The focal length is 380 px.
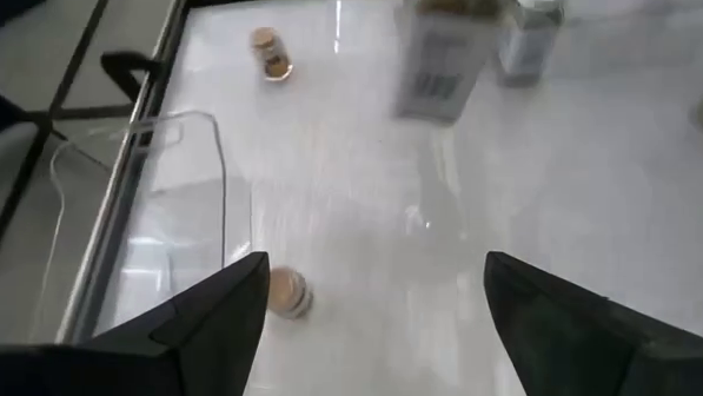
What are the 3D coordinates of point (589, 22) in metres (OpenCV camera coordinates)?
(0.298, -0.219, 0.482)

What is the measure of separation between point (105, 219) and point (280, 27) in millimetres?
353

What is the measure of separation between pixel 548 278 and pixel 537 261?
0.31m

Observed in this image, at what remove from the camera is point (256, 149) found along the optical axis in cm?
46.9

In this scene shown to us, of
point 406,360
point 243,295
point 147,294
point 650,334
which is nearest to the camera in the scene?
point 650,334

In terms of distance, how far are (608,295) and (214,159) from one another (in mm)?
442

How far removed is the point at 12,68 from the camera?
2089 millimetres

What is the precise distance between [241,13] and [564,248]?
1.796 feet

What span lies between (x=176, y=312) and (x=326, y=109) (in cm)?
43.4

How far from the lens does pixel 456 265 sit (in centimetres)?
37.1

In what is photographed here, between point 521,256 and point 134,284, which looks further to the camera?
point 134,284

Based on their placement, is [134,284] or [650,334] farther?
[134,284]

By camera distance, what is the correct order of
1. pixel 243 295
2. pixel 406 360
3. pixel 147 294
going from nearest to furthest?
pixel 243 295, pixel 406 360, pixel 147 294

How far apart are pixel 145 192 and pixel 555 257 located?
462 millimetres

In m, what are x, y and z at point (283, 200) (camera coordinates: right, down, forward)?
(-0.078, 0.003, 0.431)

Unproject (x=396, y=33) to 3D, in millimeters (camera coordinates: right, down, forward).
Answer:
(60, -223, 521)

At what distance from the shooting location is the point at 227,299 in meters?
0.07

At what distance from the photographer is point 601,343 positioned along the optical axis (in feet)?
0.21

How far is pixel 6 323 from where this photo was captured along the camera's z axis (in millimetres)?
1390

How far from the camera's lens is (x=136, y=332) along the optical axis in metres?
0.06

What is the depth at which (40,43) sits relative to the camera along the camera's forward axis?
7.074 ft

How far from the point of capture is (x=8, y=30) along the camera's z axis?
226.2 centimetres

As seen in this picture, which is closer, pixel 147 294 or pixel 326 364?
pixel 326 364
